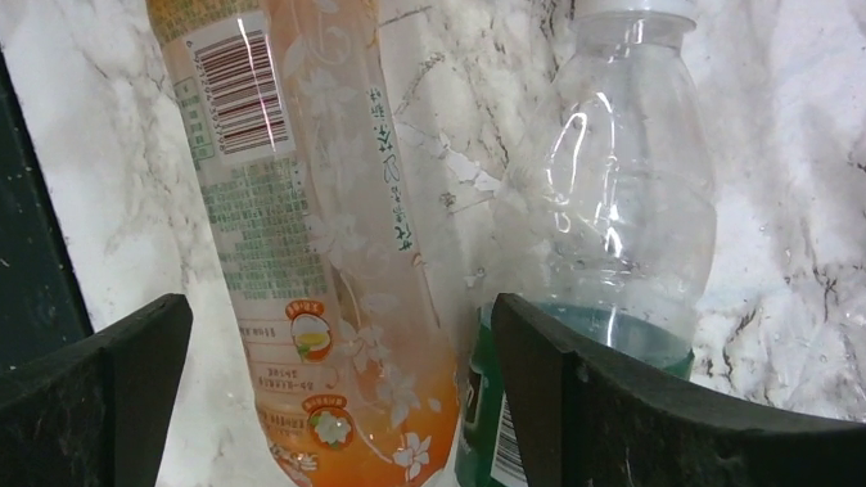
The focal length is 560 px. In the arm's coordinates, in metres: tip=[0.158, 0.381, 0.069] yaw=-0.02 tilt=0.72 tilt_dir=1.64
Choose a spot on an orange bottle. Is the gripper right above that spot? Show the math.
Orange bottle: at (309, 219)
Going straight down, the gripper lands at: (337, 303)
Error right in the picture: about -0.006 m
Error up in the picture: about 0.024 m
Picture right, in the arm's axes = (cos(yaw), sin(yaw)) = (cos(-0.02), sin(-0.02)) = (1.000, -0.020)
Picture up, in the arm's axes = (-sin(yaw), cos(yaw)) = (0.020, 1.000)
Move = error right * picture right + error up * picture up = -0.006 * (1.000, -0.020) + 0.024 * (0.020, 1.000) = (-0.006, 0.024) m
New position = tip + move = (0.158, 0.381) + (-0.006, 0.024) = (0.152, 0.405) m
Length of the move = sqrt((-0.006)^2 + 0.024^2) = 0.025 m
Lined up (within 0.02 m)? 0.025 >= 0.02, so no
